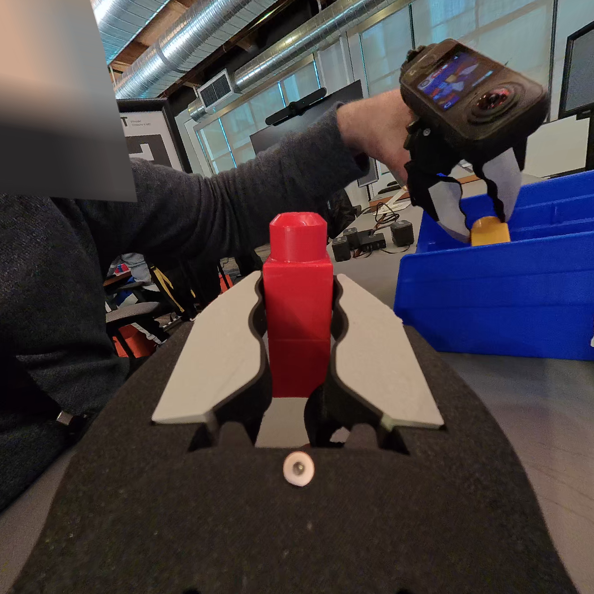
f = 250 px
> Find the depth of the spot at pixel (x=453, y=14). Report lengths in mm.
3341
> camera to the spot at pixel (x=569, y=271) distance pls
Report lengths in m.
0.156
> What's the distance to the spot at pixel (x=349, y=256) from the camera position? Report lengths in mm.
747
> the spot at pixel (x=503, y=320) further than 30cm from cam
no
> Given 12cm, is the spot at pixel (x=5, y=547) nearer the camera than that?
no
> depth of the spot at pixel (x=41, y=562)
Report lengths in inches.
1.6
